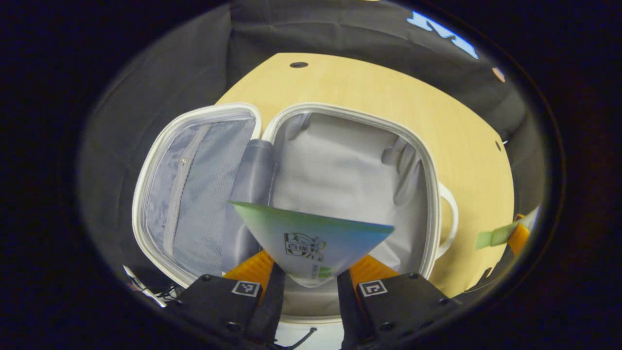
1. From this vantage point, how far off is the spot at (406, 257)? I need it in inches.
6.7
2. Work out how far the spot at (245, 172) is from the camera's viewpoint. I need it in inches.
6.3
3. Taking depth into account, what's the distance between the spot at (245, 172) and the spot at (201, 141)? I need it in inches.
5.4
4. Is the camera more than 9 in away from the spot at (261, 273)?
No
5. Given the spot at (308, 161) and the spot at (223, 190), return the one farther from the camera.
spot at (308, 161)
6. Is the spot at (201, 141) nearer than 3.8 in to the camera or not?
No
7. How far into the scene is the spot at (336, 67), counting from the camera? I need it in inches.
15.8
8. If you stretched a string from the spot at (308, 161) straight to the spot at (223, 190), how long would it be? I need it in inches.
5.2
